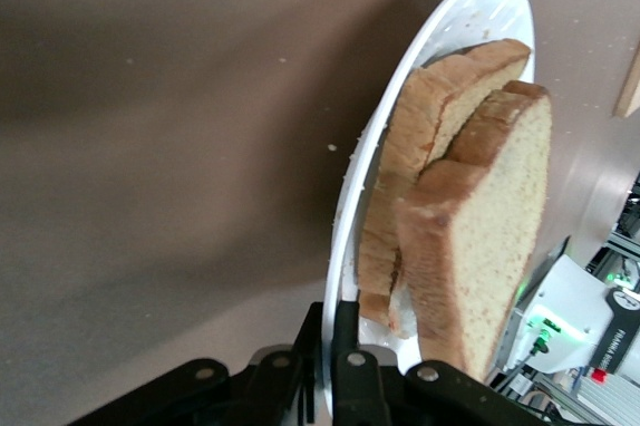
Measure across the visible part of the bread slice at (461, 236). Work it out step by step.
Physical size ≈ 13.5 cm
Edges: (421, 348), (517, 84)
Size in the image = √((517 - 421)² + (348 - 84)²) = 281 px
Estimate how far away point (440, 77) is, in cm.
17.0
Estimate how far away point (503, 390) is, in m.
0.78
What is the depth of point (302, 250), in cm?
20.9
